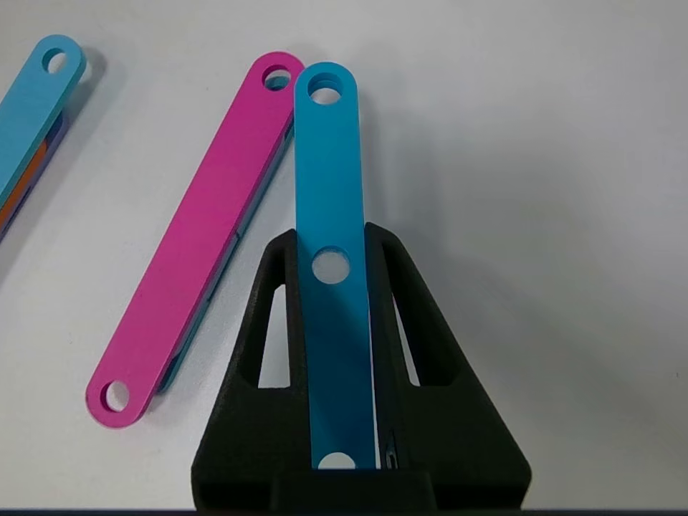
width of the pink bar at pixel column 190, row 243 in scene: 20 mm
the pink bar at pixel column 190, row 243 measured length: 129 mm
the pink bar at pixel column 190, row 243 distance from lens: 145 mm
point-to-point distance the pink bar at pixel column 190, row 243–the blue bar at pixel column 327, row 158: 50 mm
